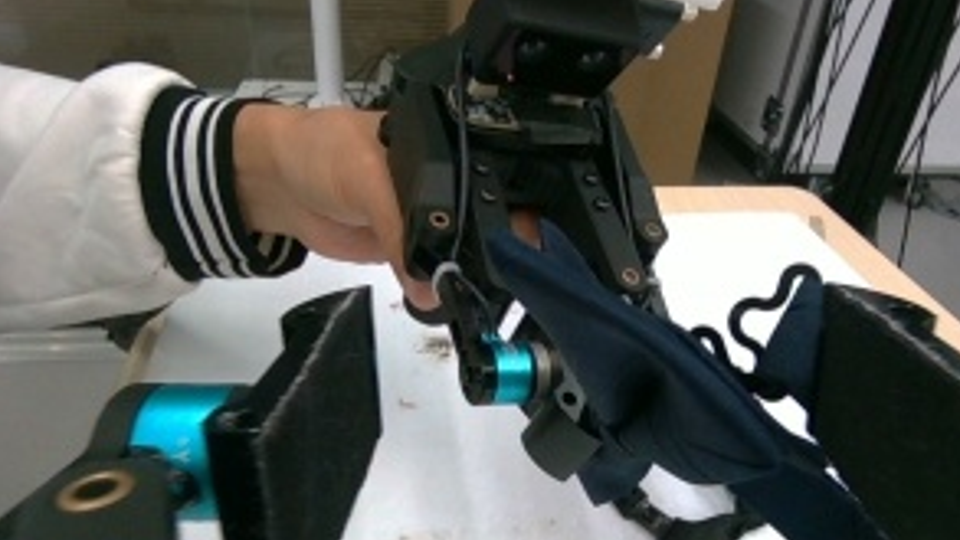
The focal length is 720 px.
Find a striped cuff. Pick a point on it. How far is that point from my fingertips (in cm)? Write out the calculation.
Where the fingertips would meet: at (578, 347), depth: about 11.2 cm
Striped cuff: at (204, 237), depth: about 29.5 cm
Forward = object depth - fingertip depth = 29.5 - 11.2 = 18.3 cm
Right of the fingertips: about -14.1 cm
Down from the fingertips: about -3.5 cm
Total distance = sqrt(forward^2 + right^2 + down^2) = sqrt(18.3^2 + (-14.1)^2 + (-3.5)^2) = 23.4 cm
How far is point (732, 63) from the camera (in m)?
2.361
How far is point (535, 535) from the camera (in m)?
0.335
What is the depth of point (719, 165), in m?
2.337
